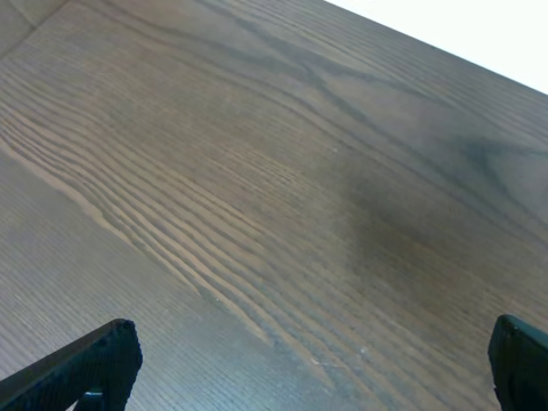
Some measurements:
Q1. Less than 100 centimetres between the lens and the point at (224, 21)? Reply YES or NO.
A1. YES

Q2. Any idea how far the point at (393, 200) is from the point at (328, 83)?
A2. 14.8 centimetres

Q3. the point at (328, 83) further than 90 centimetres from cam
Reply YES or NO.
A3. NO

Q4. What's the depth to the point at (393, 200)?
A4. 33.5 centimetres

Q5. Depth reading at the point at (232, 371)?
A5. 30.0 centimetres

Q6. Of the point at (427, 239) and the point at (166, 134), is the latter farther from the camera? Reply YES or NO.
A6. YES

Q7. Looking at this photo, what's the depth of the point at (408, 115)?
A7. 36.7 centimetres

